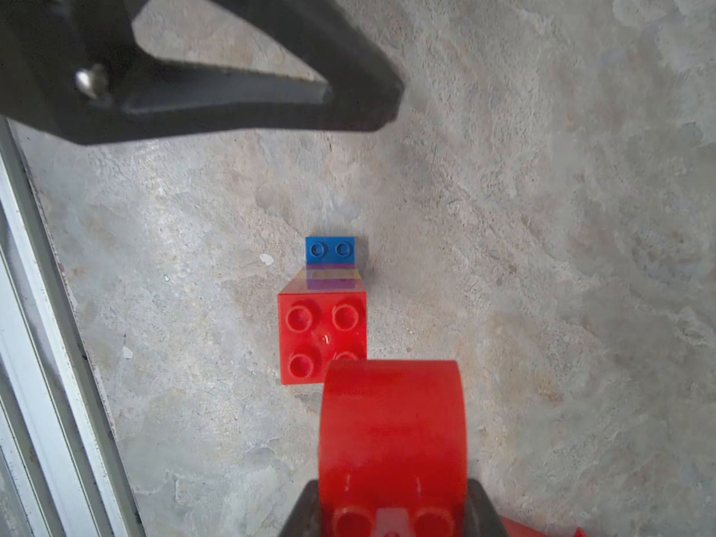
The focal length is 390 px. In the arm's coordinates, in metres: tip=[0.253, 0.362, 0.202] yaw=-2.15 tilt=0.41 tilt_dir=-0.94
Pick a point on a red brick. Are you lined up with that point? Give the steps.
Red brick: at (392, 432)
Spot straight below the gripper: (393, 497)
Offset right in the picture ~ -0.001 m
Offset up in the picture ~ 0.021 m
Picture right, in the arm's axes = (cos(yaw), sin(yaw)) = (cos(-2.15), sin(-2.15)) = (-0.547, -0.837)
Picture up, in the arm's axes = (-sin(yaw), cos(yaw)) = (0.837, -0.547)
Move = offset right * picture right + offset up * picture up = -0.001 * (-0.547, -0.837) + 0.021 * (0.837, -0.547) = (0.018, -0.011) m
Target = tip + move = (0.253, 0.362) + (0.018, -0.011) = (0.271, 0.351) m
Length of the move = sqrt(0.018**2 + (-0.011)**2) = 0.021 m
Lined up (within 0.02 m)? 0.021 >= 0.02, so no
